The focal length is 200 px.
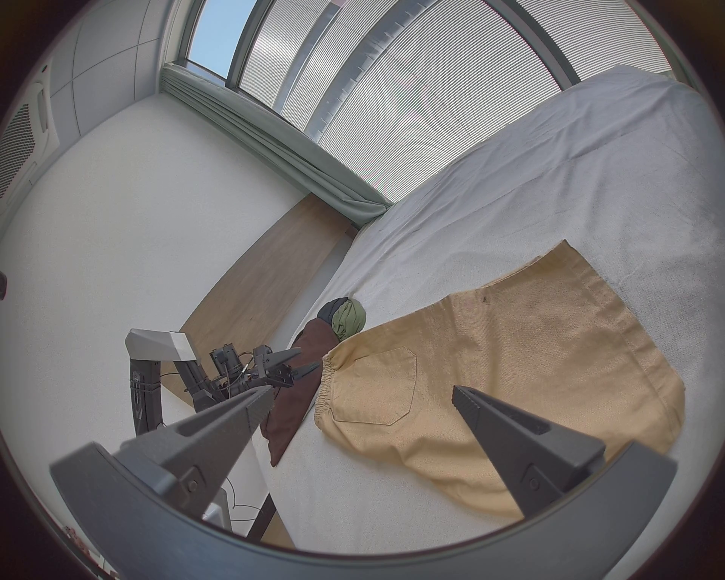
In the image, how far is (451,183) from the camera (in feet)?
2.15

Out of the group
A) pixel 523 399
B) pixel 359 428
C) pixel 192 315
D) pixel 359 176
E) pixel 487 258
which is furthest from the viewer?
pixel 359 176

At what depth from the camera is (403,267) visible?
0.52m

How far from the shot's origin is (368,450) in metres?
0.20

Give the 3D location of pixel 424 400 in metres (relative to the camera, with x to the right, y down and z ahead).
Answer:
(0.081, 0.139, 0.222)

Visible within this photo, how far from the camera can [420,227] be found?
0.60 meters

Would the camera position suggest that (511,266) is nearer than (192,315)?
Yes

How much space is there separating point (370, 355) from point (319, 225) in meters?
1.13

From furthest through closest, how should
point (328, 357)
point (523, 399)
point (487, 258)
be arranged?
point (328, 357)
point (487, 258)
point (523, 399)

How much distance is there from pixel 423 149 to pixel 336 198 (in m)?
0.63

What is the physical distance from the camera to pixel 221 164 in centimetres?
102.8

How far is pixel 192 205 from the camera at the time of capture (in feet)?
2.86

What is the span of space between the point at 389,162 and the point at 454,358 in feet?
3.98

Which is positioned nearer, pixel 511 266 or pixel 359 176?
pixel 511 266

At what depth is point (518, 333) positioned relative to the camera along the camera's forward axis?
0.18m

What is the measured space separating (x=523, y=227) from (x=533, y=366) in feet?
0.78

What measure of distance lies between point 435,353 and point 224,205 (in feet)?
4.40

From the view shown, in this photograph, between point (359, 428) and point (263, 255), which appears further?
point (263, 255)

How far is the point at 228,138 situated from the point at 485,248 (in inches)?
72.89

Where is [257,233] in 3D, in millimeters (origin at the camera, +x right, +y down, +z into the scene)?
(-623, -340, 1062)

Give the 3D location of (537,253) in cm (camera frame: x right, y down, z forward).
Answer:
(24.9, -5.2, 21.6)

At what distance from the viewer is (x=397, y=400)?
0.24m

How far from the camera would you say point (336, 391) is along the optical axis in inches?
13.12
